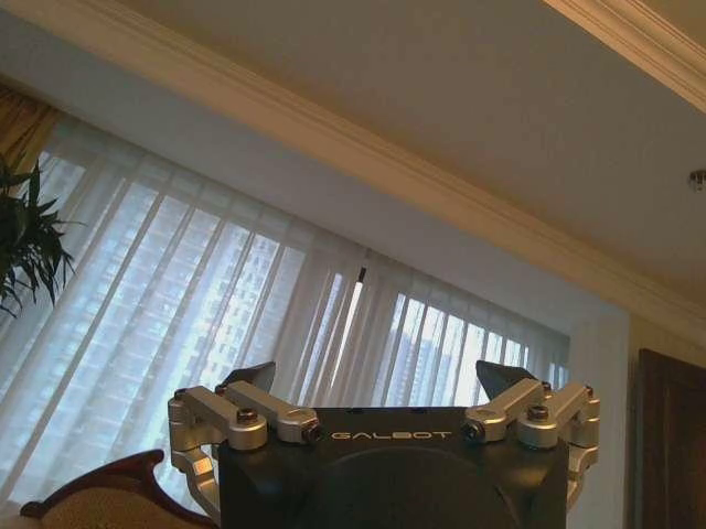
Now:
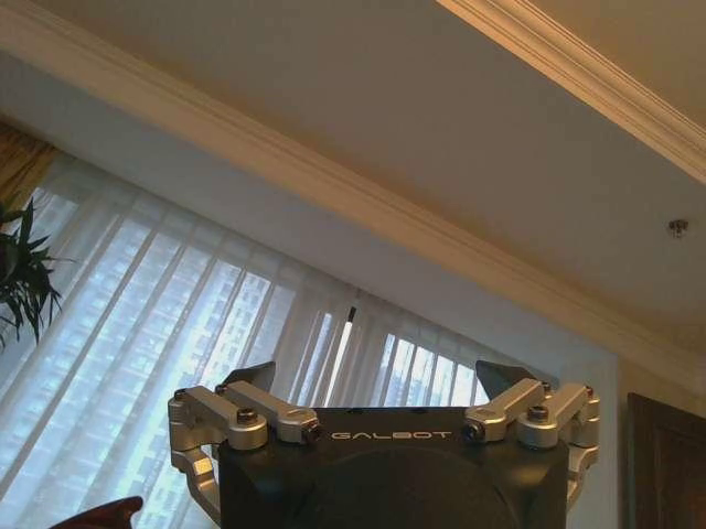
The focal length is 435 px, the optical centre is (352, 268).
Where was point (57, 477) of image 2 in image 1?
[83, 435]
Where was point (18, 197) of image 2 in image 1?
[23, 161]
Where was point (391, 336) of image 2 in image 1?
[401, 296]
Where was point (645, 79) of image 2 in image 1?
[672, 16]
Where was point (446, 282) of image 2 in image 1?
[456, 241]
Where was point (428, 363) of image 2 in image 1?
[439, 322]
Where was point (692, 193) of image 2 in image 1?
out of view
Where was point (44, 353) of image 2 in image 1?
[61, 317]
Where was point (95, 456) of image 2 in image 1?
[116, 416]
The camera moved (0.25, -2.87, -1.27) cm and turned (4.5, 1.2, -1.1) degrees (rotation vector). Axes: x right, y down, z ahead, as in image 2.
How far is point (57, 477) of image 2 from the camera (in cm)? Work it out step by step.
In image 1: (83, 435)
Lens distortion: small
Without the rotation = (83, 435) rotated by (-4.5, -1.2, 1.1) degrees = (57, 473)
Disparity in y = 473 - 477 = -4 px, too small to triangulate
Depth by eye ≈ 200.7 cm
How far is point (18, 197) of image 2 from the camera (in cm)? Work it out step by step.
In image 1: (23, 161)
Lens distortion: small
Without the rotation = (23, 161) rotated by (-4.5, -1.2, 1.1) degrees = (16, 189)
Disparity in y = 189 - 197 = -8 px, too small to triangulate
Depth by eye ≈ 220.9 cm
